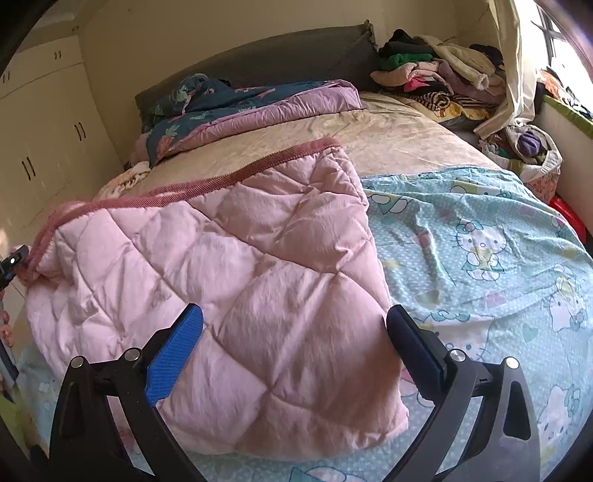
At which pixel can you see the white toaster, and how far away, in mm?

no white toaster in this image

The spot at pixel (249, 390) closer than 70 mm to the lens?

no

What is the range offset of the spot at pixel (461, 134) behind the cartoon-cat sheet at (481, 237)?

approximately 756 mm

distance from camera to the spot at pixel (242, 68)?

approximately 1355 mm

